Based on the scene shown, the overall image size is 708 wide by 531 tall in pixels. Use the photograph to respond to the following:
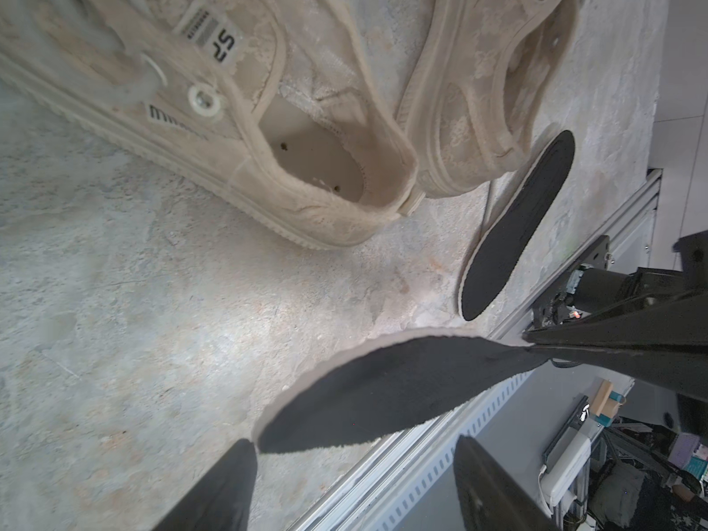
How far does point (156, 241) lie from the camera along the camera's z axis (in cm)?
17.0

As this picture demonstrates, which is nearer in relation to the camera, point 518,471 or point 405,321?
point 405,321

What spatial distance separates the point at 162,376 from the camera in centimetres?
18.4

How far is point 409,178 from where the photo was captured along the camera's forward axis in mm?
143

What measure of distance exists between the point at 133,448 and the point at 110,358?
2.30 inches

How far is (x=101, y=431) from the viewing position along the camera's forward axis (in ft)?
0.565

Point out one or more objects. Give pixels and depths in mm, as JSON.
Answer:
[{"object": "shoe", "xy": [304, 215], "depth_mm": 144}]

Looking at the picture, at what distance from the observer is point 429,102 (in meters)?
0.205

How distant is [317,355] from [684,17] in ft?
2.320

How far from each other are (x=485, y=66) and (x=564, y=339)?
160 millimetres

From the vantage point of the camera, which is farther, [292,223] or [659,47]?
[659,47]

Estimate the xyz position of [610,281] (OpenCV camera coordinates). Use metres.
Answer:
(0.360, 0.022, 0.408)

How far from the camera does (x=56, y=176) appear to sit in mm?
145

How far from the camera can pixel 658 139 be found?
1.754 feet

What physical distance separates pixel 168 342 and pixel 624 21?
23.33 inches

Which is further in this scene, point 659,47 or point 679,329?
point 659,47

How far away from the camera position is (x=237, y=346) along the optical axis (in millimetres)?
205

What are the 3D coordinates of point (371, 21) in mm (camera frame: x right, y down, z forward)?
(12, -153, 207)
